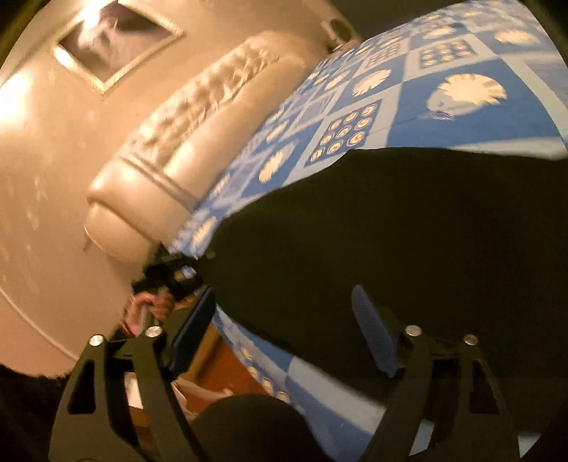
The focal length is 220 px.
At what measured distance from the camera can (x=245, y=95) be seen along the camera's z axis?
3.603ft

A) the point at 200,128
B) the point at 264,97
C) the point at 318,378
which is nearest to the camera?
the point at 318,378

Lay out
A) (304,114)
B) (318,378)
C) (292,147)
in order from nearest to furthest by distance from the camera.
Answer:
(318,378) → (292,147) → (304,114)

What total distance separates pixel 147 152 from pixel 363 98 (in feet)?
3.225

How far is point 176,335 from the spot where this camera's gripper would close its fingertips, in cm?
7.2

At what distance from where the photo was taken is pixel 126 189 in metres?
0.812

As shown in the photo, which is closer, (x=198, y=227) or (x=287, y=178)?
(x=287, y=178)

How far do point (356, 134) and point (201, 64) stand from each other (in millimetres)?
1591

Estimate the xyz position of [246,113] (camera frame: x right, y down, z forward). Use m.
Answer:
(-0.215, -0.639, 1.083)

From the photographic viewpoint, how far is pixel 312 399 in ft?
0.423

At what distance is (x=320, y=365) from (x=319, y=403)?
32 mm

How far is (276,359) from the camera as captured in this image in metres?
0.179

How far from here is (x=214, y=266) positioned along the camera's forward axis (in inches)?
14.72

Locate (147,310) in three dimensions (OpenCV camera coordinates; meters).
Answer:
(-0.238, 0.141, 0.307)

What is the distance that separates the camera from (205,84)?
1045 millimetres

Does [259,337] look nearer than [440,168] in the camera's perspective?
No

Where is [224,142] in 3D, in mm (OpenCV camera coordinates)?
(-307, -442, 1023)

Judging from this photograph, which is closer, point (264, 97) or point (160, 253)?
point (160, 253)

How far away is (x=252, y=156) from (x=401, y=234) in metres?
0.774

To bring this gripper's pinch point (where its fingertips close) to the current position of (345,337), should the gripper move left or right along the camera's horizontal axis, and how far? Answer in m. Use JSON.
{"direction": "right", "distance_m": 0.042}

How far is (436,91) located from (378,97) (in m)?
0.144

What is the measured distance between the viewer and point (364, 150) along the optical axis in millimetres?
253

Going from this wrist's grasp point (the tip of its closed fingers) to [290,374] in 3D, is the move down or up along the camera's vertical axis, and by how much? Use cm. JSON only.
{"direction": "down", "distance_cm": 8.7}

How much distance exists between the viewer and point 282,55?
1.223 metres

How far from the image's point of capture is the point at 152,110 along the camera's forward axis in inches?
42.71

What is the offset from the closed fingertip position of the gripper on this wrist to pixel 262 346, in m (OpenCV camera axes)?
(-0.025, 0.085, 0.075)

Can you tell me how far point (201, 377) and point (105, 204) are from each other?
1.048m
